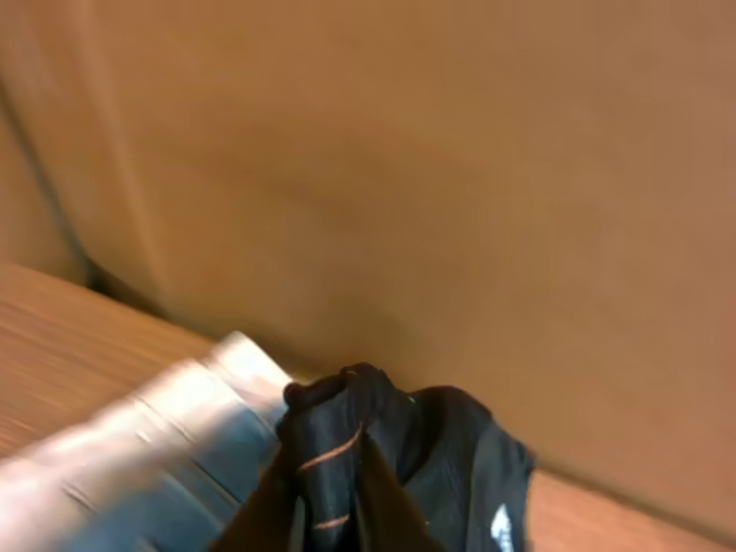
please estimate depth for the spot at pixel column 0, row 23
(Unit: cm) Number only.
21.5

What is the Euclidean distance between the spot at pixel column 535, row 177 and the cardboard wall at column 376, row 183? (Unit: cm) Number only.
6.3

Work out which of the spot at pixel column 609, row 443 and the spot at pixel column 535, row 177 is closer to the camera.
spot at pixel column 535, row 177

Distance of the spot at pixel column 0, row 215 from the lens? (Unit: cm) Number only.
32.4

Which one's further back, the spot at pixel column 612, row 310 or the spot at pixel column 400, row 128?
spot at pixel column 612, row 310

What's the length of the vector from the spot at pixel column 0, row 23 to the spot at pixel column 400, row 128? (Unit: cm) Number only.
19.3

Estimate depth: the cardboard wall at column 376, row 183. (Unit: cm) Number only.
21.1

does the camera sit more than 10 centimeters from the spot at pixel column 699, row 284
yes

